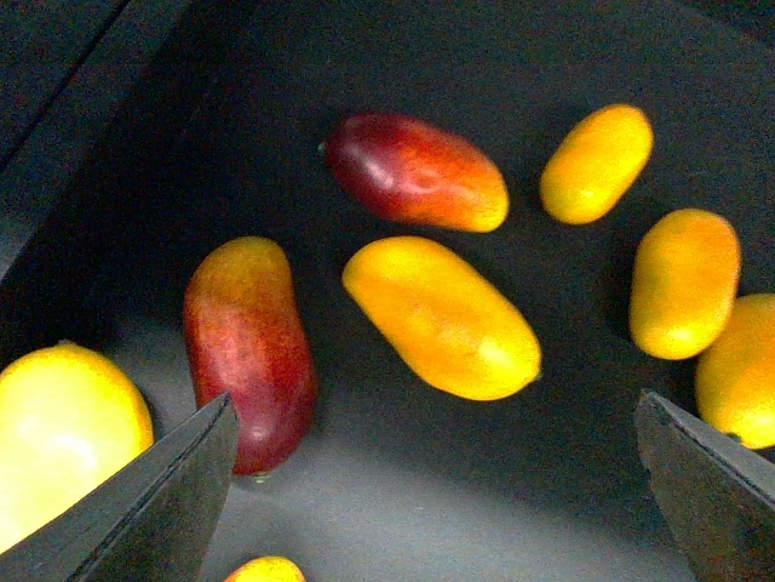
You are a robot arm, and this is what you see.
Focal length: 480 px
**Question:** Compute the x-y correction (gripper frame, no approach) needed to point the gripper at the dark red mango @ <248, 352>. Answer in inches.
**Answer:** Go 2.9 inches to the left and 2.5 inches down.

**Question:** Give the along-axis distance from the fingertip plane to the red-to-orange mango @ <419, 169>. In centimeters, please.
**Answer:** Close to 19.7 centimeters.

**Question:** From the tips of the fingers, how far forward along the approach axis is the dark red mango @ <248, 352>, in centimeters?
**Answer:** Roughly 10.4 centimeters.

